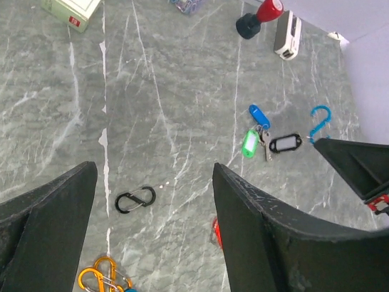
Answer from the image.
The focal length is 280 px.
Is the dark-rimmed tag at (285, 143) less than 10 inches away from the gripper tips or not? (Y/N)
N
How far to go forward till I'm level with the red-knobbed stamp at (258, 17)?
14.7 inches
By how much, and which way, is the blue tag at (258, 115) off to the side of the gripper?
right by 5.9 inches
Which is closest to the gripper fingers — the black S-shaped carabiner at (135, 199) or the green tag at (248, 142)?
the black S-shaped carabiner
